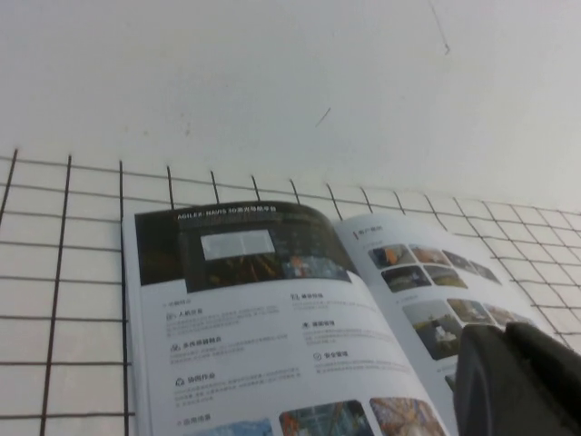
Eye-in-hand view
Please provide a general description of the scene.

An open magazine or brochure with printed text and colour photographs lies on a pale surface marked with a dark grid. A plain, pale area extends behind it, and a dark, blurred object is visible at the lower right edge.

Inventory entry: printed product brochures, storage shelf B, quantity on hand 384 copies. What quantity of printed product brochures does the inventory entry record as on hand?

The inventory entry records 384 copies on hand.

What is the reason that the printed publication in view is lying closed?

It is lying open, not closed.

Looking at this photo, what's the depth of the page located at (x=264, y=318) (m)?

0.425

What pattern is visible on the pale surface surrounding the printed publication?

A grid of dark lines

